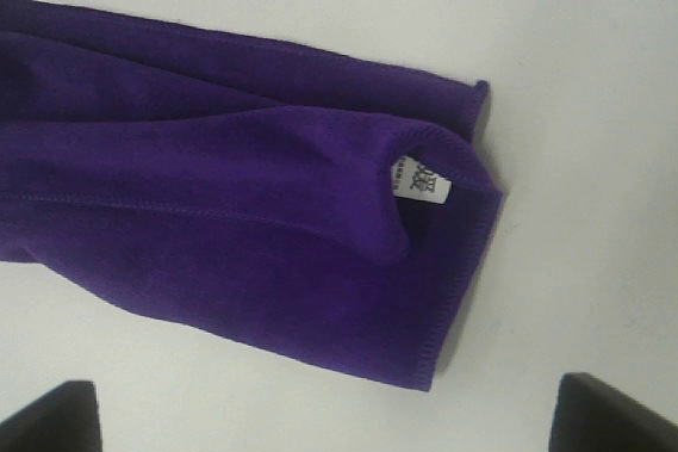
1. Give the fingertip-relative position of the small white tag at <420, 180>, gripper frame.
Go 2 inches right, 1 inch up and 6 inches forward.
